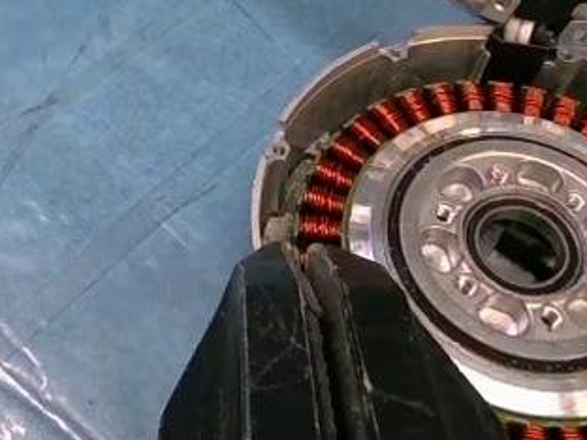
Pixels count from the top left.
The surface at column 117, row 173 or the housing @ column 539, row 258: which one is farther away from the camera? Format: JSON
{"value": "surface at column 117, row 173"}
Distance from camera: which is greater, the surface at column 523, row 395 or the surface at column 529, row 194? Format: JSON
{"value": "surface at column 529, row 194"}
What's the length of the vector from the housing @ column 539, row 258 to the surface at column 529, row 194, in centimetres? Format: JSON
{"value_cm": 1.2}
Need to know how much deeper the surface at column 166, row 66 is than the surface at column 452, row 121. I need it in centimetres. Format: JSON
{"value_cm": 3.6}
What distance is the surface at column 40, row 172 from the camera at, in centimetres? Format: JSON
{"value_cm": 16.8}
